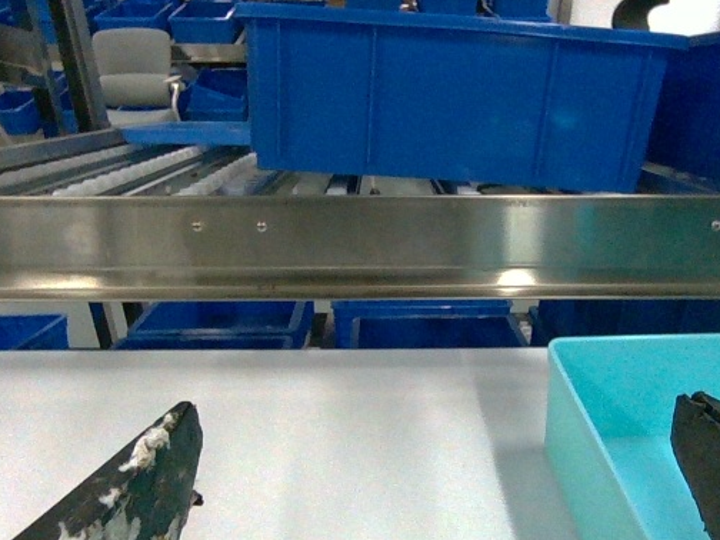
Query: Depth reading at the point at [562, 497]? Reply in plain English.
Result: In this image, the depth of the point at [562, 497] is roughly 41.8 centimetres.
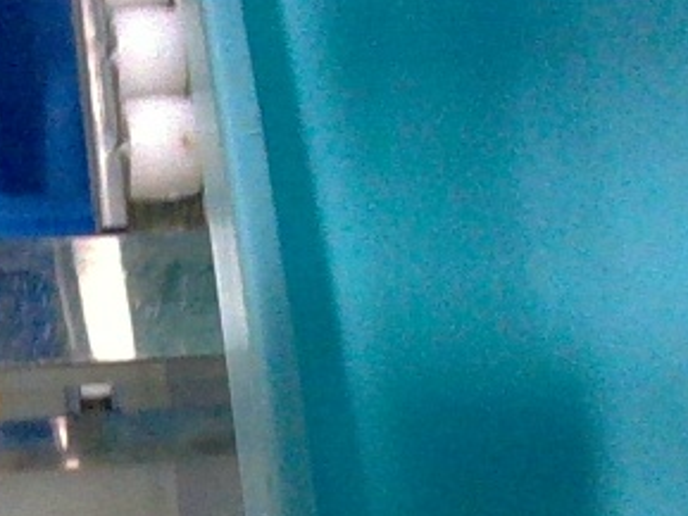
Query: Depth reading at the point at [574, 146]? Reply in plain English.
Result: In this image, the depth of the point at [574, 146] is roughly 20.3 centimetres.
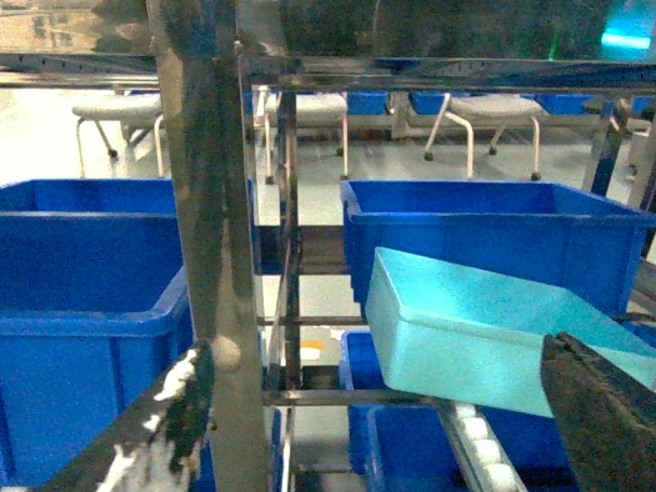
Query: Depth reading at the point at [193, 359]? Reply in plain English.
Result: In this image, the depth of the point at [193, 359] is roughly 8.8 centimetres.
